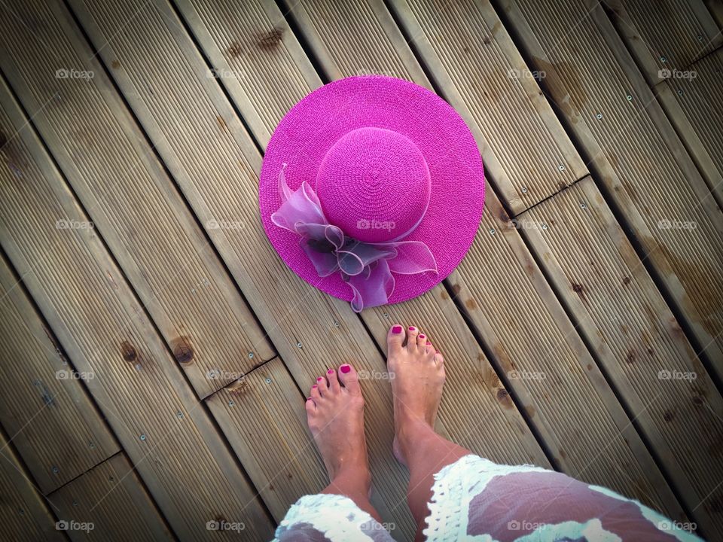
<question>Guess the length of the sheer ribbon bow on hat. Round it. Tell me briefly.</question>
<answer>The longest measurement of the sheer ribbon bow on hat is around 29 cm.</answer>
<question>depth from camera for the sheer ribbon bow on hat
Round it. Tell me briefly.</question>
<answer>The distance between the lens and the sheer ribbon bow on hat is 94 cm.</answer>
